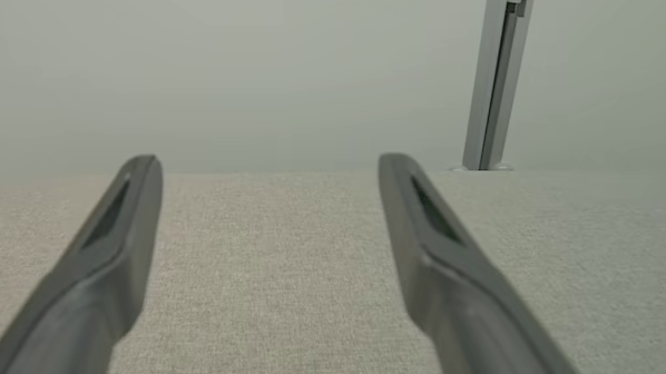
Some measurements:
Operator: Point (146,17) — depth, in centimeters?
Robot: 67cm
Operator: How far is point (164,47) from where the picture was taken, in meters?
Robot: 0.69m
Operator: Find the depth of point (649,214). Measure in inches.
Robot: 19in
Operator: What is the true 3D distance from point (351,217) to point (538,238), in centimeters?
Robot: 14cm
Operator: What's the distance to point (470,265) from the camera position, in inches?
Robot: 3in
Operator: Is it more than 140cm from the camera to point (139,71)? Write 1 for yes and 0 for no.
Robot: 0
